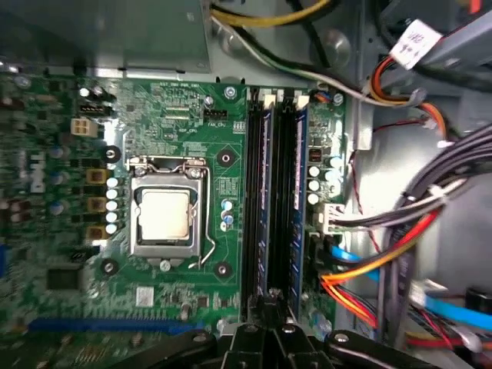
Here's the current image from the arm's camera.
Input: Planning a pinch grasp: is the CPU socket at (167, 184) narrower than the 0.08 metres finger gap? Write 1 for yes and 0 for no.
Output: 1
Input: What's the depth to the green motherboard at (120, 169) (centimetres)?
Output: About 19.9 centimetres.
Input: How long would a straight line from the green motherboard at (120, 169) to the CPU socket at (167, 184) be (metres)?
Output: About 0.034 metres.
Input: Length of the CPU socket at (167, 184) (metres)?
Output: About 0.066 metres.
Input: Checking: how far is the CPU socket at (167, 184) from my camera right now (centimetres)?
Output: About 19.6 centimetres.
